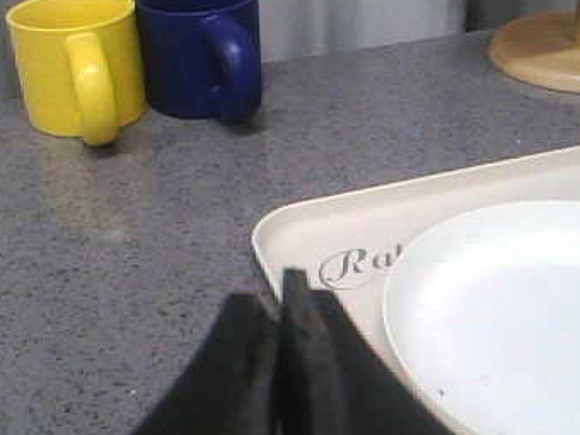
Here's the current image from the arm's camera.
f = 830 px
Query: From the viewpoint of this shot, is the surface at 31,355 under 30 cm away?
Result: No.
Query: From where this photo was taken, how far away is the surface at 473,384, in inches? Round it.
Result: Approx. 14 in.
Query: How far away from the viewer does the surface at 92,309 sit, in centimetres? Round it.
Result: Approx. 42 cm.
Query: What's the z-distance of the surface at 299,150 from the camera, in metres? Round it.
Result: Approx. 0.55 m.
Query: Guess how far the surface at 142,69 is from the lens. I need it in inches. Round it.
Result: Approx. 23 in.
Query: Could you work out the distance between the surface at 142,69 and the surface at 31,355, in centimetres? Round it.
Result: Approx. 26 cm.
